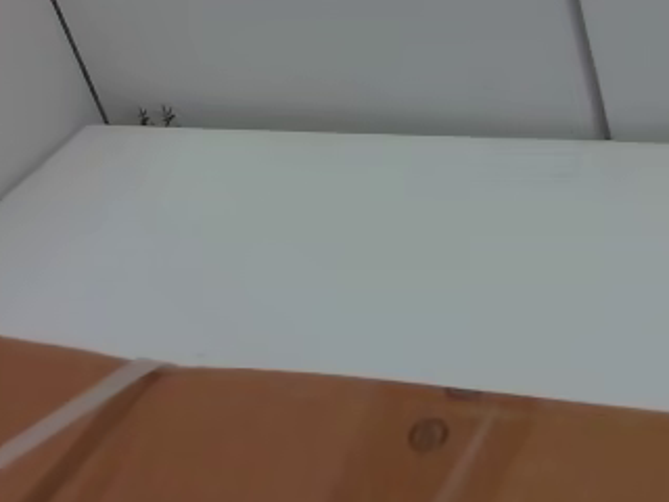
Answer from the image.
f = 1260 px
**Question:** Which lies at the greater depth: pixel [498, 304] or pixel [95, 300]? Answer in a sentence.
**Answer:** I'd go with pixel [95, 300].

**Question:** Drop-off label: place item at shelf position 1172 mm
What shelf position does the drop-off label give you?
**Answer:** 1172 mm

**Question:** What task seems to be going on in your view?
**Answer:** Unclear; no task is visible

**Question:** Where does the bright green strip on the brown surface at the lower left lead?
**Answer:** The strip at the lower left is pale whitish, not green, and it runs up to the edge of the white surface.

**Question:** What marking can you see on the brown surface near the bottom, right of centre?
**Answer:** A dark round spot

